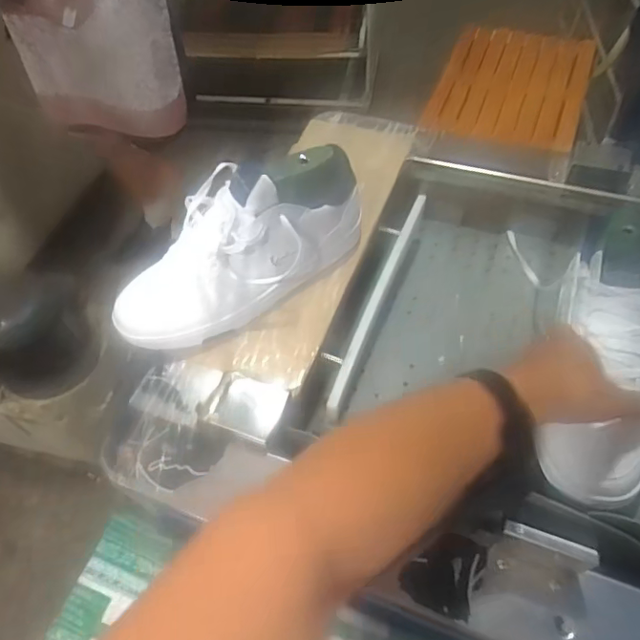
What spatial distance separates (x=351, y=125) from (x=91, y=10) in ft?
2.03

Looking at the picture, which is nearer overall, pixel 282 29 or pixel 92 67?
pixel 92 67

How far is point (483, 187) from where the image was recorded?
0.76 metres

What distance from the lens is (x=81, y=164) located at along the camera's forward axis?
5.437ft

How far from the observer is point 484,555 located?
0.44m

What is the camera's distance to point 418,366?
60.8 cm

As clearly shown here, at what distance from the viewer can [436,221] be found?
753 mm

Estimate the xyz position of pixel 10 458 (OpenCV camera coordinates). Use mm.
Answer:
(-755, 339, 1315)

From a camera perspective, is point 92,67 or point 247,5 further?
point 247,5

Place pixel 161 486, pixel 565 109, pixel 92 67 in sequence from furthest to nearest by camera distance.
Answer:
1. pixel 92 67
2. pixel 565 109
3. pixel 161 486

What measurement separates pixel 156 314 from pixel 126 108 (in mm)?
832

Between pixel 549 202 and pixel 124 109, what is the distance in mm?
942

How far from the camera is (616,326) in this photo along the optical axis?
1.594 feet

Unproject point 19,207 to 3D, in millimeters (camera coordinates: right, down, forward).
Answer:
(-883, -330, 1587)

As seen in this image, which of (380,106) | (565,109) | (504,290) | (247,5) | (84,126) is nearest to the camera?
(504,290)

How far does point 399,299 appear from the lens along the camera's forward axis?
26.60 inches

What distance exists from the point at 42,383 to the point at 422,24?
168.3 cm

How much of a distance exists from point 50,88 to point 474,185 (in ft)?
3.11

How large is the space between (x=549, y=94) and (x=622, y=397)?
80.4 cm

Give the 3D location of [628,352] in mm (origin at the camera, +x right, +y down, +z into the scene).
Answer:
(274, 29, 480)

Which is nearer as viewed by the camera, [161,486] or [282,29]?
[161,486]

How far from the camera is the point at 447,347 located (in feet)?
2.04

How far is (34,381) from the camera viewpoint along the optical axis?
113.3 cm
